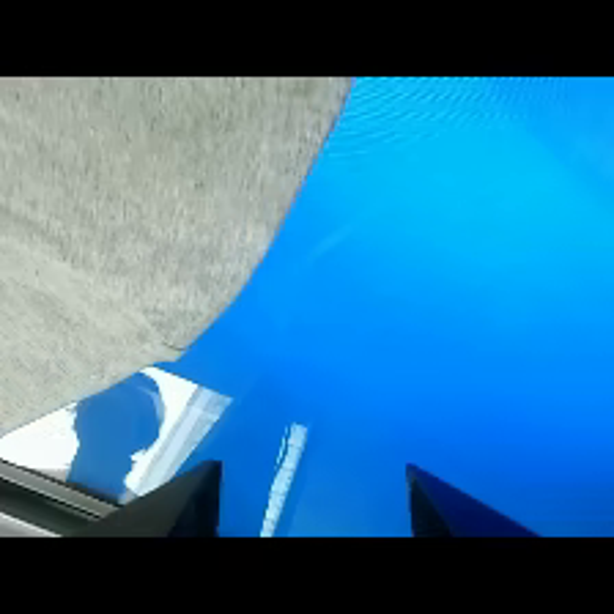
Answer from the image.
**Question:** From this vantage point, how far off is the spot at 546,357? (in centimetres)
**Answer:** Roughly 24.6cm.

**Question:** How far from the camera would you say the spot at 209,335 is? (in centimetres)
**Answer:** Around 27.5cm.

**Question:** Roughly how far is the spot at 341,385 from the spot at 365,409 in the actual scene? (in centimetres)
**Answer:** Close to 1.7cm.

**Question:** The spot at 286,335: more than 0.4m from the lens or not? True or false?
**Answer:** False

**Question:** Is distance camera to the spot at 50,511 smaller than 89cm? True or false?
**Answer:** True

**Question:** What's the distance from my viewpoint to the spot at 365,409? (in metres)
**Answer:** Around 0.282m.

